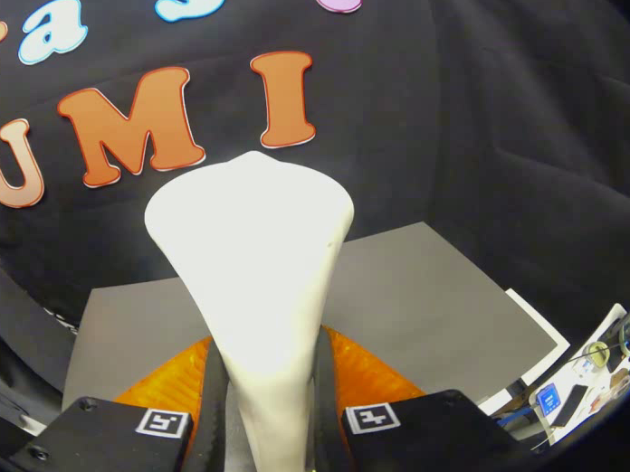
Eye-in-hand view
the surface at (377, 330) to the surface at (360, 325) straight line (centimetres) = 2
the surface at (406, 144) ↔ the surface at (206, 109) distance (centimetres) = 74
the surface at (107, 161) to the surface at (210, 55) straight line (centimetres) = 46
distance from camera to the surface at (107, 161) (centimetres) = 65
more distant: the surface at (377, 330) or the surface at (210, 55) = surface at (210, 55)
